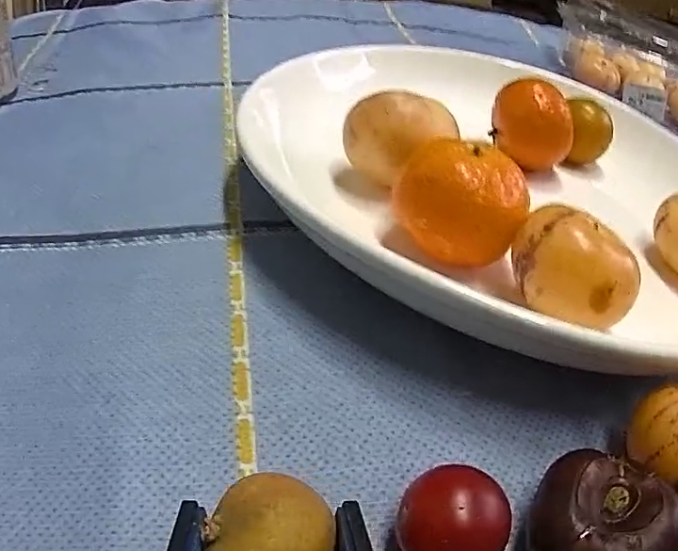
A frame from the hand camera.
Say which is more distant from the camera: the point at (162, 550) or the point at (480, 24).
the point at (480, 24)
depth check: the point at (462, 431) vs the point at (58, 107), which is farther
the point at (58, 107)
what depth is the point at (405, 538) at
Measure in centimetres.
11.9 centimetres
